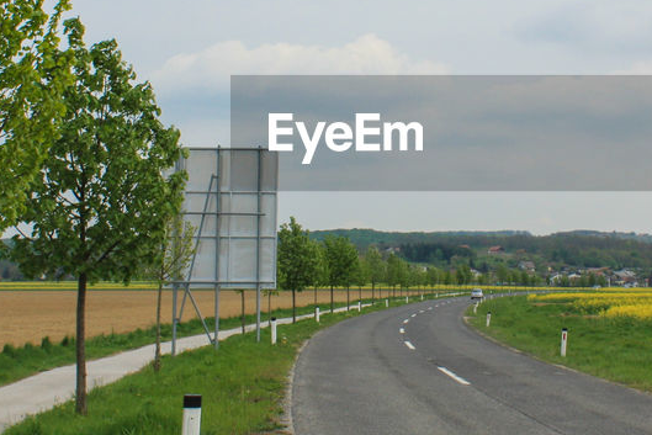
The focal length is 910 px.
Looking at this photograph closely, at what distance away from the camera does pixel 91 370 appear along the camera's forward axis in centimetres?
2576

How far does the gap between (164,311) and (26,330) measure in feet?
87.4

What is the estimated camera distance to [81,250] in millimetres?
16479

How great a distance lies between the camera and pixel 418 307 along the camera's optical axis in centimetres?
8026

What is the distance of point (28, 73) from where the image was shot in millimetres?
7520

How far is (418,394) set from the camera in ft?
56.5

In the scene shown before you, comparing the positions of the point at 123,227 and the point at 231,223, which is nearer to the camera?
the point at 123,227

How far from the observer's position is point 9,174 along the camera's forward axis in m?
7.48

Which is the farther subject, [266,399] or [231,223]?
[231,223]

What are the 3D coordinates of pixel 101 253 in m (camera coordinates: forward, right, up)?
(16.60, -3.76, -0.57)

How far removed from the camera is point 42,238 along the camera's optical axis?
16.3 m

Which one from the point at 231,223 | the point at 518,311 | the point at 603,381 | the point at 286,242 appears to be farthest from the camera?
the point at 518,311

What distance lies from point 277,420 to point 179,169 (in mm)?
6775

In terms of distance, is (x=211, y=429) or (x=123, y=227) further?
(x=123, y=227)

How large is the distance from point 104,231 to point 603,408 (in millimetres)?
8946

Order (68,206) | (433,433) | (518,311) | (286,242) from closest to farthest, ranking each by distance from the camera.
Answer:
1. (433,433)
2. (68,206)
3. (286,242)
4. (518,311)

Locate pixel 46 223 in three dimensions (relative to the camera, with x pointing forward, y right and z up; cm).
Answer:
(1610, -454, -5)

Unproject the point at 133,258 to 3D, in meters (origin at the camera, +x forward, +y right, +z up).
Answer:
(16.57, -3.23, -0.66)

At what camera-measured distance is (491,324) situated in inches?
1871

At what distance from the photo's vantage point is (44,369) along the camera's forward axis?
2617 centimetres

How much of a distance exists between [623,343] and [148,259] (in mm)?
20505

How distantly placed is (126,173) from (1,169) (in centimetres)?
908

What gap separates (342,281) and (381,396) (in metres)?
61.6
